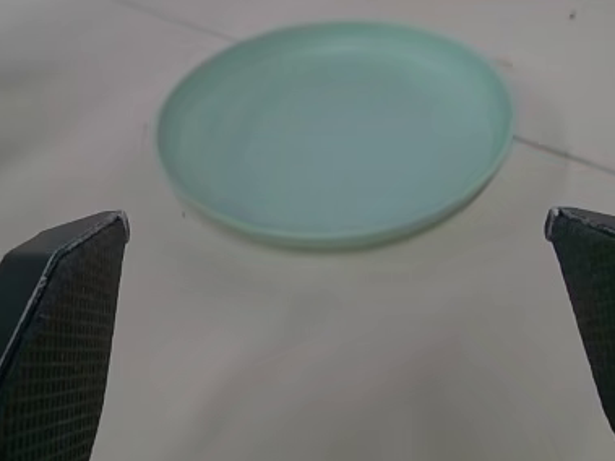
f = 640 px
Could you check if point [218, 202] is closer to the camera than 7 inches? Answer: no
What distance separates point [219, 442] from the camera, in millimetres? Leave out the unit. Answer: 238
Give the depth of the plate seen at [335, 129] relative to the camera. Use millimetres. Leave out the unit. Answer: 373
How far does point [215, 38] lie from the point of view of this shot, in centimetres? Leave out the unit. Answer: 46.7
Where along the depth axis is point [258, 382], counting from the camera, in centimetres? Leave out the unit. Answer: 25.7
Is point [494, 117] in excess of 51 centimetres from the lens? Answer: no
